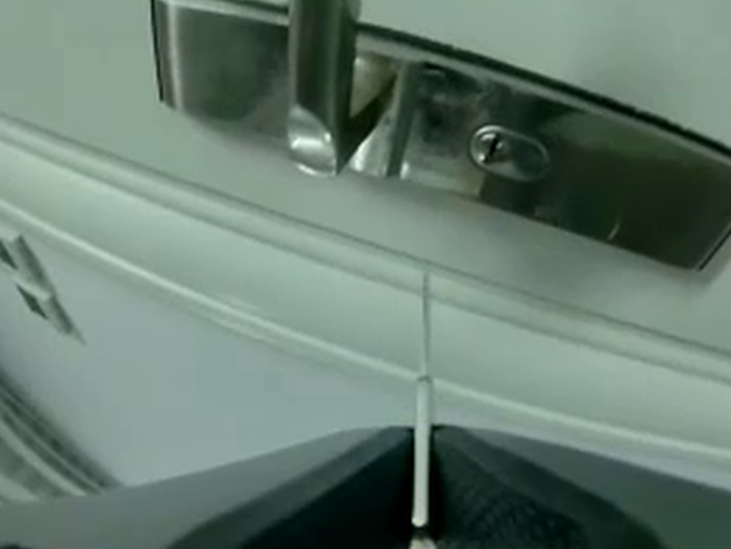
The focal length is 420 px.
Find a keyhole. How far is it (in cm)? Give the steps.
Location: (494, 149)
Edges: (472, 142), (547, 167)
Apparent size = sqrt((547 - 472)^2 + (167 - 142)^2) = 79 px
Actual size ≈ 3.8 cm
Distance = focal length * actual size / apparent size = 420 * 3.8 / 79 = 20.2 cm
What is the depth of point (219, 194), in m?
0.268
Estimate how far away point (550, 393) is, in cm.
29.2
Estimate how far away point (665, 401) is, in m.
0.282
